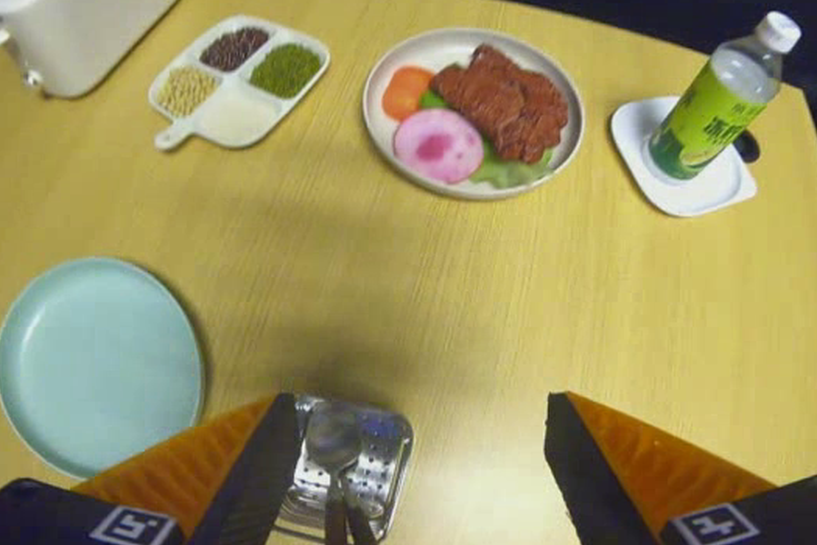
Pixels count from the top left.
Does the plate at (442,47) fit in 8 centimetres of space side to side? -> nope
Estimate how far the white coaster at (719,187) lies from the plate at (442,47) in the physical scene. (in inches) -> Somewhere around 12.4 inches.
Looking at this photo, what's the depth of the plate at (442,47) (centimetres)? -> Around 50.0 centimetres.
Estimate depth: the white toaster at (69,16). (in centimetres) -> Approximately 37.6 centimetres.
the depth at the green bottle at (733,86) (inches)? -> 11.7 inches, roughly.
